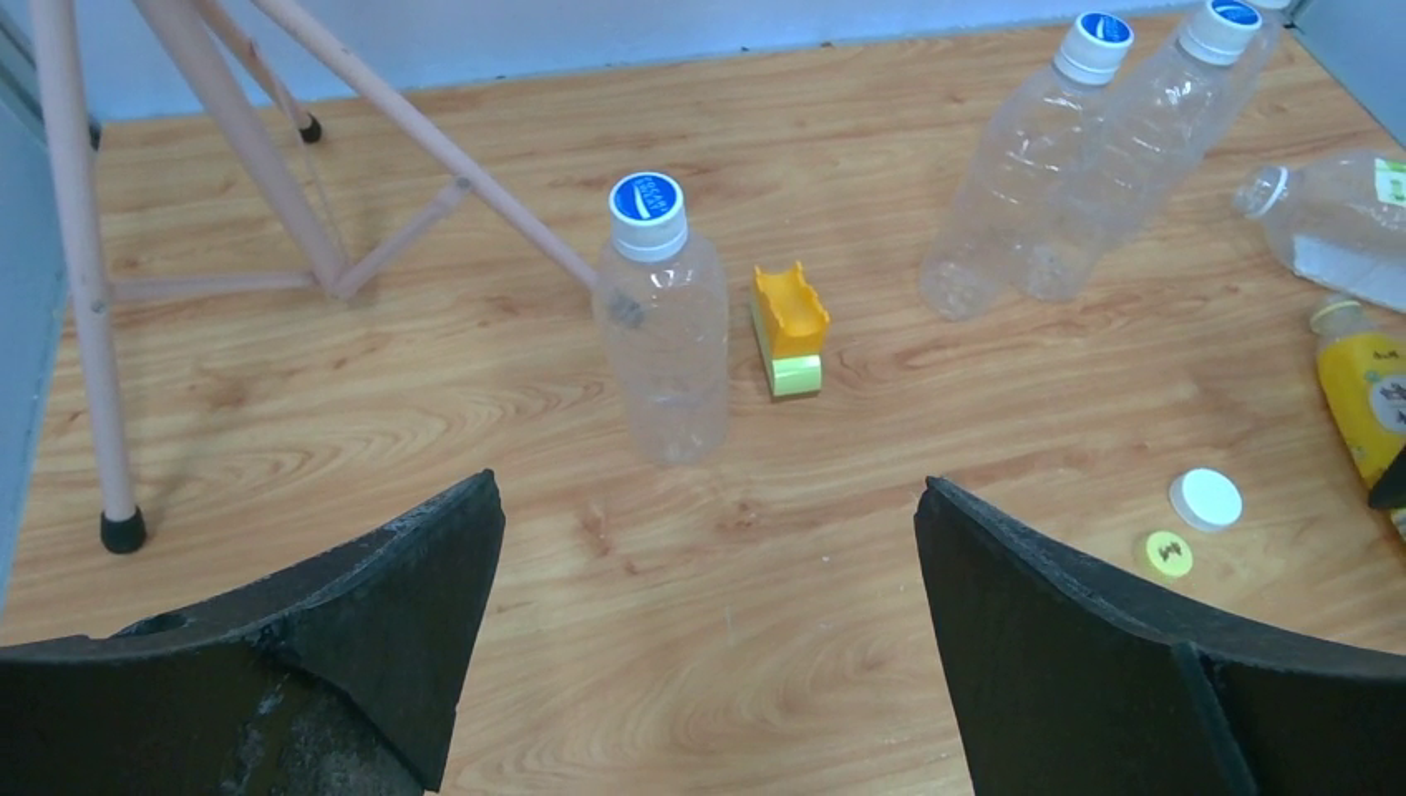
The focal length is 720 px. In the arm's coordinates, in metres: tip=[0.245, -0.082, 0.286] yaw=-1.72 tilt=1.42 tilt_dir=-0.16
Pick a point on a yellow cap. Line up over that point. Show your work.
Yellow cap: pixel (1164, 546)
Spot straight below the gripper: (688, 695)
Gap right in the image: about 0.291 m
Gap up in the image: about 0.086 m
Image right, in the arm's axes = (cos(yaw), sin(yaw)) = (cos(-1.72), sin(-1.72)) = (-0.149, -0.989)
Image up, in the arm's axes = (-sin(yaw), cos(yaw)) = (0.989, -0.149)
Move = gap right * image right + gap up * image up = 0.291 * (-0.149, -0.989) + 0.086 * (0.989, -0.149) = (0.042, -0.301) m
New position = tip + move = (0.245, -0.082) + (0.042, -0.301) = (0.287, -0.383) m
Distance to move = sqrt(0.042^2 + (-0.301)^2) = 0.304 m
Already lined up (within 0.02 m)? 0.304 >= 0.02, so no
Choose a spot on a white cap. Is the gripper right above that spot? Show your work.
White cap: pixel (647, 194)
Spot straight below the gripper: (688, 695)
Gap right in the image: about -0.023 m
Gap up in the image: about 0.154 m
Image right, in the arm's axes = (cos(yaw), sin(yaw)) = (cos(-1.72), sin(-1.72)) = (-0.149, -0.989)
Image up, in the arm's axes = (-sin(yaw), cos(yaw)) = (0.989, -0.149)
Move = gap right * image right + gap up * image up = -0.023 * (-0.149, -0.989) + 0.154 * (0.989, -0.149) = (0.156, 0.000) m
New position = tip + move = (0.245, -0.082) + (0.156, 0.000) = (0.401, -0.082) m
Distance to move = sqrt(0.156^2 + 0.000^2) = 0.156 m
Lined up (within 0.02 m)? 0.156 >= 0.02, so no
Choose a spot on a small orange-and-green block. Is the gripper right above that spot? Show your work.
Small orange-and-green block: pixel (788, 314)
Spot straight below the gripper: (688, 695)
Gap right in the image: about 0.058 m
Gap up in the image: about 0.221 m
Image right, in the arm's axes = (cos(yaw), sin(yaw)) = (cos(-1.72), sin(-1.72)) = (-0.149, -0.989)
Image up, in the arm's axes = (-sin(yaw), cos(yaw)) = (0.989, -0.149)
Move = gap right * image right + gap up * image up = 0.058 * (-0.149, -0.989) + 0.221 * (0.989, -0.149) = (0.210, -0.090) m
New position = tip + move = (0.245, -0.082) + (0.210, -0.090) = (0.455, -0.172) m
Distance to move = sqrt(0.210^2 + (-0.090)^2) = 0.228 m
Lined up (within 0.02 m)? 0.228 >= 0.02, so no
